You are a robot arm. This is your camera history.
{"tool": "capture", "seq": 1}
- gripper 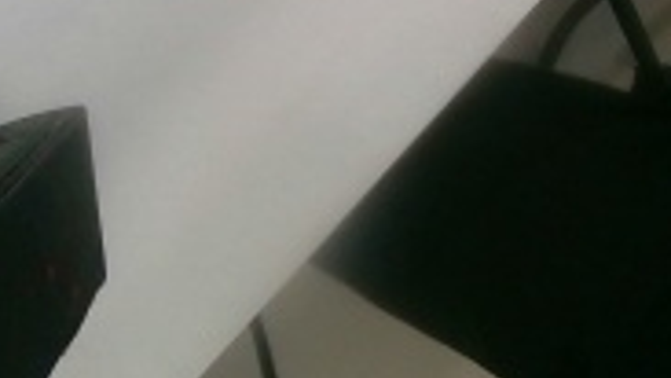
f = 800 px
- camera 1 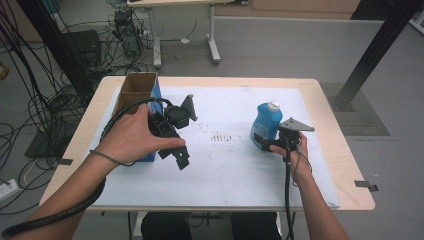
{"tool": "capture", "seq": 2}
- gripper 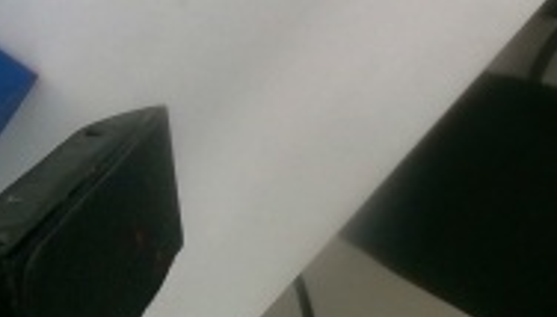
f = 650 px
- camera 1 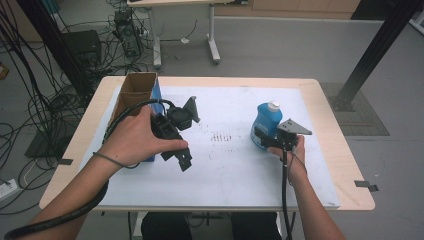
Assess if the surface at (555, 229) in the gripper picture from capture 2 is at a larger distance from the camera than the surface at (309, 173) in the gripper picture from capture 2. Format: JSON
{"answer": true}
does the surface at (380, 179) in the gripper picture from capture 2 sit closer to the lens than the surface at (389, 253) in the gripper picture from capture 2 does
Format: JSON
{"answer": true}
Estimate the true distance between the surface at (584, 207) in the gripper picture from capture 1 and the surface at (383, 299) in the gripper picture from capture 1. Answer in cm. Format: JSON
{"answer_cm": 11.6}
